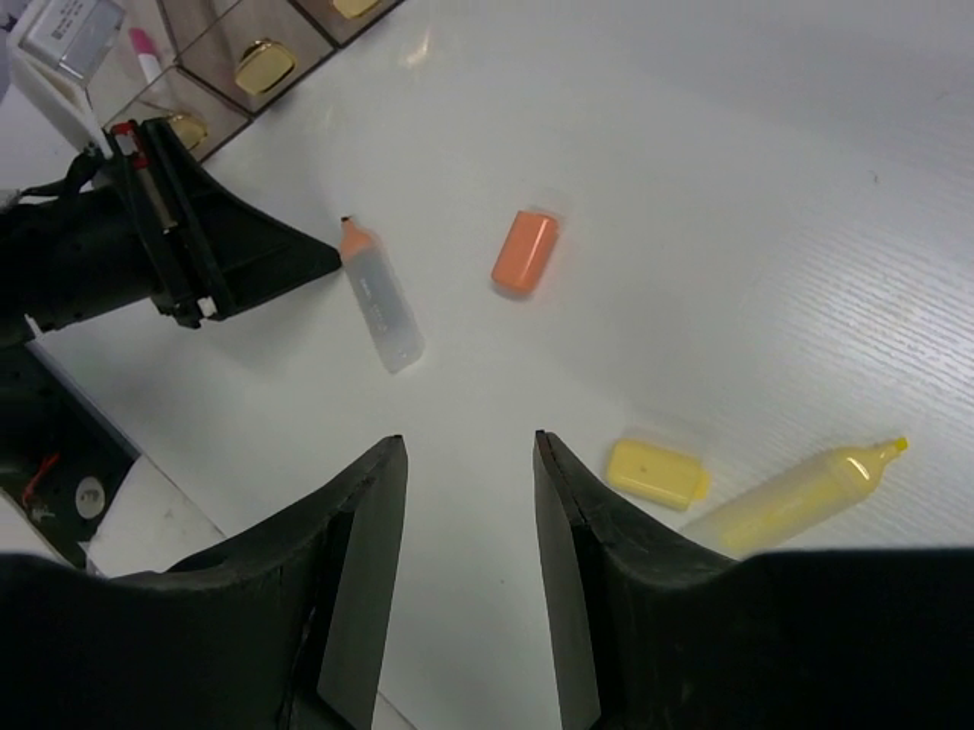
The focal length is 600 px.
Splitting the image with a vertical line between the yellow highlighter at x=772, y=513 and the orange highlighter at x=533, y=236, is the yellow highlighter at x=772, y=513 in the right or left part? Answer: Right
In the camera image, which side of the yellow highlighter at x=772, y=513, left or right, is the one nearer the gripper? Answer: Left
